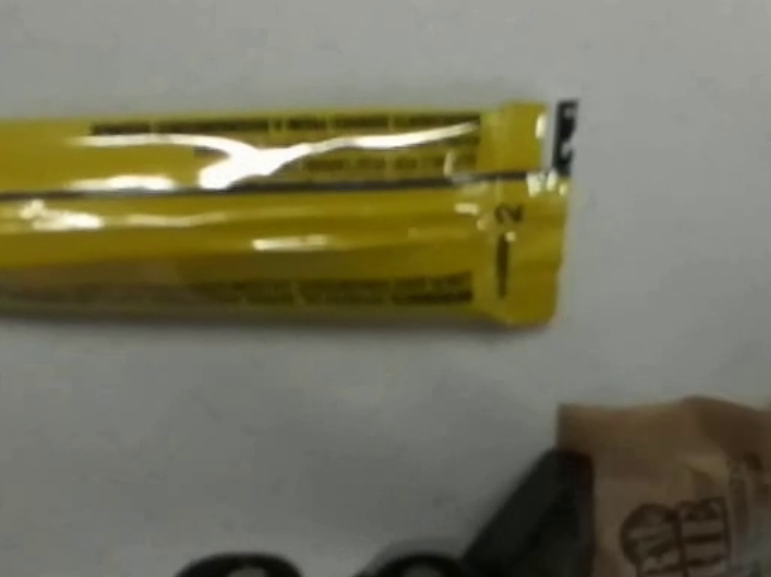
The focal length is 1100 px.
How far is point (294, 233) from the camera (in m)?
0.127
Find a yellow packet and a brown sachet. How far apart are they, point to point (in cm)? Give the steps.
Yellow packet: at (327, 212), depth: about 12.7 cm
Brown sachet: at (714, 469), depth: about 15.5 cm
Difference across the image: about 6.0 cm
Depth difference = 15.5 - 12.7 = 2.8 cm
Distance = sqrt(difference across the image^2 + depth difference^2) = sqrt(6.0^2 + 2.8^2) = 6.6 cm
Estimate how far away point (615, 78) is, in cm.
13.8
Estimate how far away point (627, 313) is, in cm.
15.2
